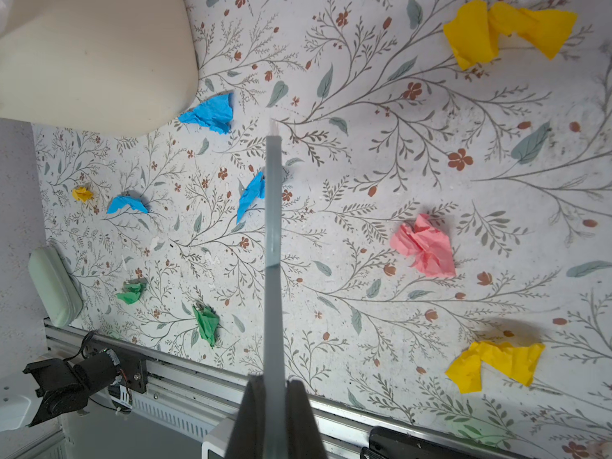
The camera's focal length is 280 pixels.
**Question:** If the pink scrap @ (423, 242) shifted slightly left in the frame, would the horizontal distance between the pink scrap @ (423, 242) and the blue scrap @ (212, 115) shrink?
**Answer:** Yes

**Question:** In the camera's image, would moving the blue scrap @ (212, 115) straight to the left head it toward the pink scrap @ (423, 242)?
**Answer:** No

